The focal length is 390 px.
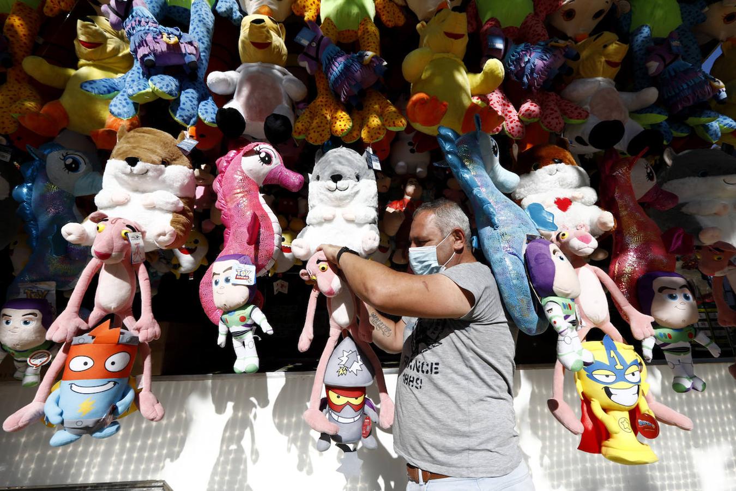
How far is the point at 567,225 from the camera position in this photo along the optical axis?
64.7 inches

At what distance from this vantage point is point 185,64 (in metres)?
1.65

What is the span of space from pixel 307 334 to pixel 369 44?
4.15ft

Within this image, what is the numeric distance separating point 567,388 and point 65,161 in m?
2.97

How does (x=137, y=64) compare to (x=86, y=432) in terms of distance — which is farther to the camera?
(x=137, y=64)

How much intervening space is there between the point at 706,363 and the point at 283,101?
3167 millimetres

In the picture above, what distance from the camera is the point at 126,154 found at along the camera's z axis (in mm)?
1537

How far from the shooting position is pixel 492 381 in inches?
46.2

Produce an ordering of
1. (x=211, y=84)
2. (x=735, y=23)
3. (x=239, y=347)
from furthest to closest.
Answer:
(x=735, y=23), (x=211, y=84), (x=239, y=347)

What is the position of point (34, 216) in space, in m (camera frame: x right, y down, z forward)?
(-1.53, -0.13, 1.76)

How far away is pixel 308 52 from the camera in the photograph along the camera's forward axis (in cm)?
172

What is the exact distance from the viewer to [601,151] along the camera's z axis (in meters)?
2.07

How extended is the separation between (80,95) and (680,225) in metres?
2.99

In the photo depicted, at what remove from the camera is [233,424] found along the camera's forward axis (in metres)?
2.08

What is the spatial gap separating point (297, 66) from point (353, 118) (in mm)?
570

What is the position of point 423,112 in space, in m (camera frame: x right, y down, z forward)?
(0.22, -0.54, 1.56)

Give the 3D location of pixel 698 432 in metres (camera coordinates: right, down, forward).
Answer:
(2.09, 1.18, 2.44)

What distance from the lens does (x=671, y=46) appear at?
188 centimetres

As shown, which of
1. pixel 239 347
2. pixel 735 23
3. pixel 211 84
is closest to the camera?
pixel 239 347

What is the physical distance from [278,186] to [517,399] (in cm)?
186

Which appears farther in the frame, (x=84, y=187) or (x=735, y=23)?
(x=735, y=23)

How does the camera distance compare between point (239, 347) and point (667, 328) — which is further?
point (667, 328)

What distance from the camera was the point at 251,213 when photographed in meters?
1.49
